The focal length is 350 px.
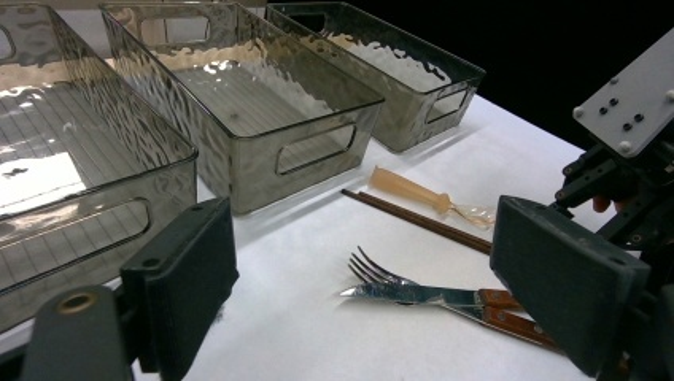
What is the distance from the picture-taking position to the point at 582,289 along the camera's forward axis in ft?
0.223

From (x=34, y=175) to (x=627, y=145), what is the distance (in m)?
0.404

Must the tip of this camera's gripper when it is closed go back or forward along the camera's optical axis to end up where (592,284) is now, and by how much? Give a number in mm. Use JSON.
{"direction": "back", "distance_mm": 48}

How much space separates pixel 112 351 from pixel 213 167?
0.748 ft

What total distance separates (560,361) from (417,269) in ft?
0.369

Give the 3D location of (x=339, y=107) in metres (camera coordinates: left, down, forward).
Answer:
(-0.002, -0.087, 0.357)

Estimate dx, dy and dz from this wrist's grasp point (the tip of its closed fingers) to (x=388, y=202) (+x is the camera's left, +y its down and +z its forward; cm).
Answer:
(-3.8, 0.3, 20.8)

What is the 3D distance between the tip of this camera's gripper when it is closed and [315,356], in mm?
132

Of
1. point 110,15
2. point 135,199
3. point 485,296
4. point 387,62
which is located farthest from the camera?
point 387,62

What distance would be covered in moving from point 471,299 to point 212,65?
16.07 inches

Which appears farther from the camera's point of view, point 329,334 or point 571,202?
point 571,202

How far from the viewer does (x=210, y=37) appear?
1.424 feet

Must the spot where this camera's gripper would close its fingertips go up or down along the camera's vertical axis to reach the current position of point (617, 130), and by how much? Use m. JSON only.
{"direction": "up", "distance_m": 0.045}

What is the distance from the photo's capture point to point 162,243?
73 mm

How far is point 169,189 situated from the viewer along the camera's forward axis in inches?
7.84

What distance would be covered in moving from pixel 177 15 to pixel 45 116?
0.583 ft

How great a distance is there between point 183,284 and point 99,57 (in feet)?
0.895

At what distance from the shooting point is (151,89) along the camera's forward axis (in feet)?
1.010

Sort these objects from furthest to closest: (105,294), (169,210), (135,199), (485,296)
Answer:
(485,296) → (169,210) → (135,199) → (105,294)

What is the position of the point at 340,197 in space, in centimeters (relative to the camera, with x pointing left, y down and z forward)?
(-0.4, 0.6, 31.5)

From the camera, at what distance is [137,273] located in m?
0.063

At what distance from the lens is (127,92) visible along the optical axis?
0.808ft

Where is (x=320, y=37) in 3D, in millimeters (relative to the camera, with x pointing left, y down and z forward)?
(20, -180, 403)

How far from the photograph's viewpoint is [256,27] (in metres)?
0.423

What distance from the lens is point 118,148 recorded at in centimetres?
29.5

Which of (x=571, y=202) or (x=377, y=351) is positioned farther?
(x=571, y=202)
